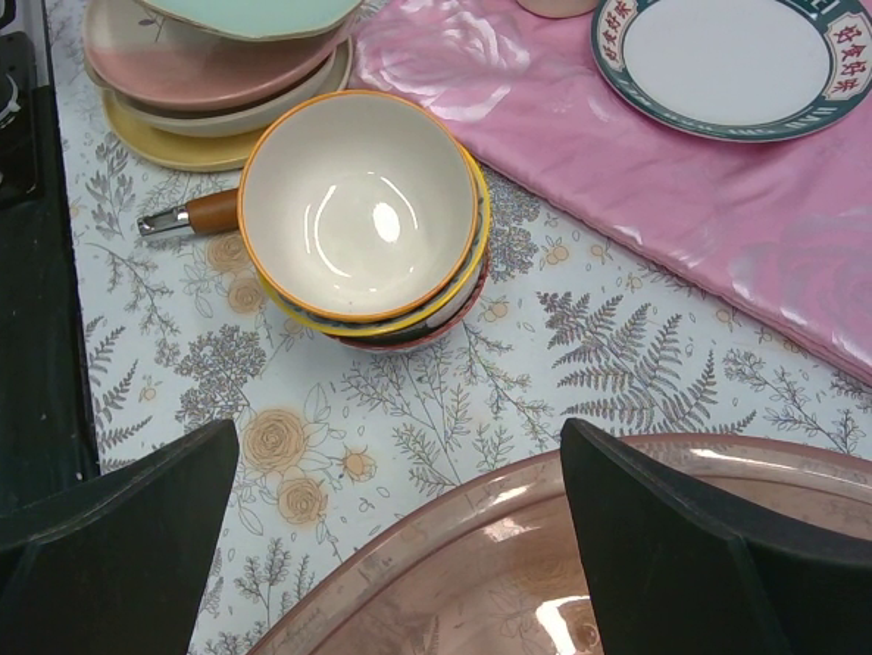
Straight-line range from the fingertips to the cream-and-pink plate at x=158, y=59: 39.8cm.
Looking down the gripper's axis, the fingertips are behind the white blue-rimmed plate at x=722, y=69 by 36.0cm.
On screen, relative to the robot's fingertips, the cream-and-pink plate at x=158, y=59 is higher.
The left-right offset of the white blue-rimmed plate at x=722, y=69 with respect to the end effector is 24.0cm right.
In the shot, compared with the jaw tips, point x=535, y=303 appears higher.
